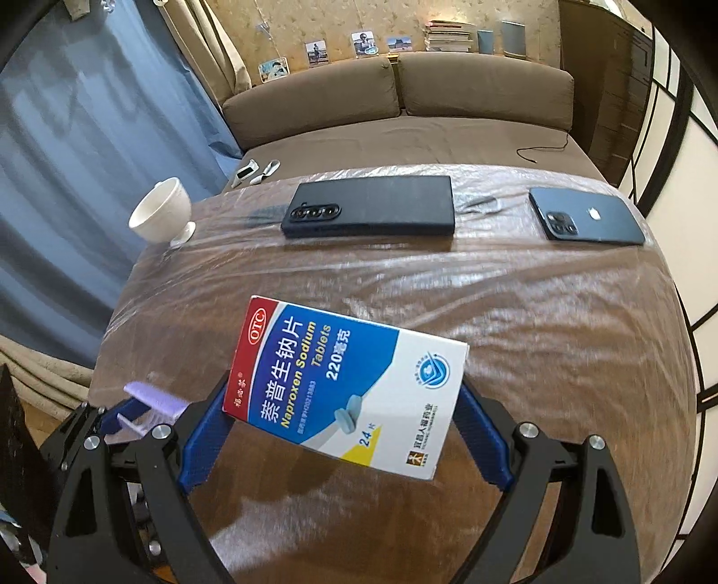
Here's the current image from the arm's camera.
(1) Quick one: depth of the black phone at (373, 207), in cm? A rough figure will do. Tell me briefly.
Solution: Somewhere near 23 cm.
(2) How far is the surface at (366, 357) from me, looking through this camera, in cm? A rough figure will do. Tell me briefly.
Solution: Around 9 cm.
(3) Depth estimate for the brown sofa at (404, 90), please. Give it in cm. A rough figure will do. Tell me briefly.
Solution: Approximately 103 cm.
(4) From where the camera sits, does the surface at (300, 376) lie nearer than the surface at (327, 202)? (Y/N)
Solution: Y
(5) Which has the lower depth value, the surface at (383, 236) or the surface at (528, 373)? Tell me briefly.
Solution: The surface at (528, 373) is closer to the camera.
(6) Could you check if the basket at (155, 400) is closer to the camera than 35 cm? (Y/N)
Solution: Y
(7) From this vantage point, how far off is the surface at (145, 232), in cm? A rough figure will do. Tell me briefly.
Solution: Somewhere near 26 cm.
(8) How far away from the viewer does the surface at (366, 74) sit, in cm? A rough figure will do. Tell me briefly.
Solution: That's 96 cm.
